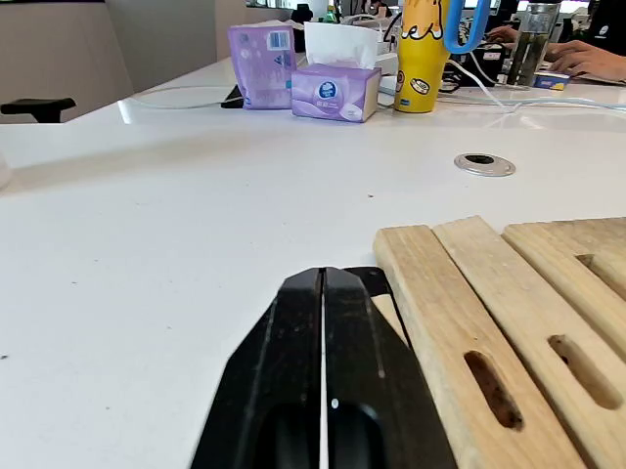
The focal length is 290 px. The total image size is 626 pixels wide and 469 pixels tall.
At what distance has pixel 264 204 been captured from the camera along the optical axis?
9.70 inches

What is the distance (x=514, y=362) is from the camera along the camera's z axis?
0.117 meters

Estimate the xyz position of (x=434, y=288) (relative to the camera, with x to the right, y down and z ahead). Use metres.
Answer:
(0.058, 0.016, 0.147)

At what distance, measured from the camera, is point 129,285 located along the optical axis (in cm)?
17.0

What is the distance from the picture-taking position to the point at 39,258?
0.188 m

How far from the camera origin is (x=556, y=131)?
1.354 ft

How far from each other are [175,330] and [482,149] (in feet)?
1.235

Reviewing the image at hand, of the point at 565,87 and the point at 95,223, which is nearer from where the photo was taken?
the point at 95,223

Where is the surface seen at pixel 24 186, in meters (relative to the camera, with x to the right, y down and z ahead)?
(-0.269, -0.064, 0.268)

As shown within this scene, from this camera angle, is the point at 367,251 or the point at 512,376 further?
the point at 367,251

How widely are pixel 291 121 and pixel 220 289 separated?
14.33 inches

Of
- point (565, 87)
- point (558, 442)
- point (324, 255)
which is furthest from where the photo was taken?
point (565, 87)

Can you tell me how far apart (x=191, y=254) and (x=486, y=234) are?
0.187 m

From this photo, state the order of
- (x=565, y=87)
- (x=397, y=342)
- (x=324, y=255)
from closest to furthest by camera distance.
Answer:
(x=397, y=342) < (x=324, y=255) < (x=565, y=87)

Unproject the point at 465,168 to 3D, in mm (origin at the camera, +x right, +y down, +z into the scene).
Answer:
(149, -90, 303)

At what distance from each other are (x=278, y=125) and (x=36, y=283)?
1.152 ft

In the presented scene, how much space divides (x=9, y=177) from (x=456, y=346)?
0.388 meters

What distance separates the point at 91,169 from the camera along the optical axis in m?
0.299

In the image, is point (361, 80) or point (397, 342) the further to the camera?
point (361, 80)

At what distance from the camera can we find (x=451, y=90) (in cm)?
62.4

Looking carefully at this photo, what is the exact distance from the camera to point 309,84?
17.49 inches

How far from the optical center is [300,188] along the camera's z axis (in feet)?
0.893

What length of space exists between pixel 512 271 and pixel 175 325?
6.89 inches
